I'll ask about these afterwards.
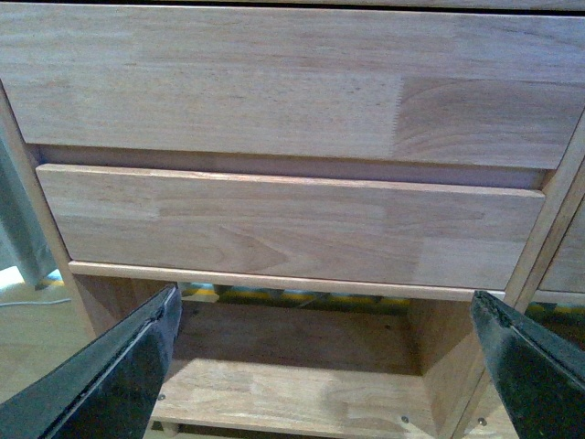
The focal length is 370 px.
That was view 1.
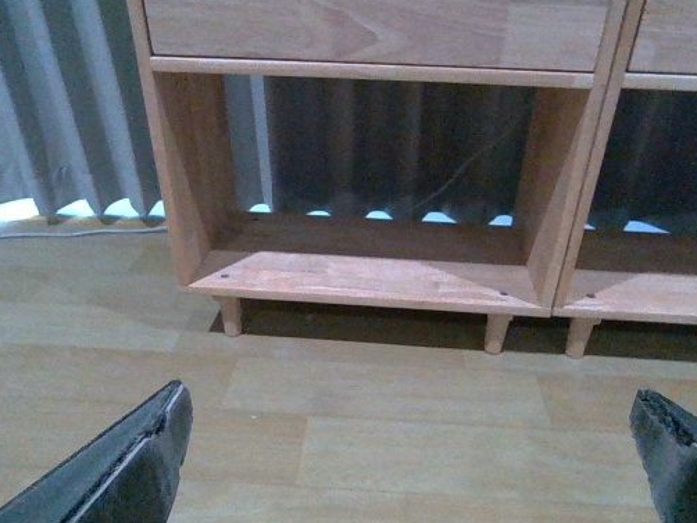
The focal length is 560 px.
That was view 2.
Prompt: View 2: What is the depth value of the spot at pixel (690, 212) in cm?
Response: 107.7

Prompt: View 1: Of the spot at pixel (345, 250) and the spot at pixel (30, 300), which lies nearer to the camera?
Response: spot at pixel (345, 250)

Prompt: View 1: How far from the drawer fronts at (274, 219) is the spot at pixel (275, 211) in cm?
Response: 1.1

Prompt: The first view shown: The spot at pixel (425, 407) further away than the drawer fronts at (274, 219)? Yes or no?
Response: Yes.

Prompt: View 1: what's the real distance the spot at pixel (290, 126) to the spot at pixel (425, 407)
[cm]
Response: 59.9

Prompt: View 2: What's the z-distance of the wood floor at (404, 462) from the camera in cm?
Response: 75.4

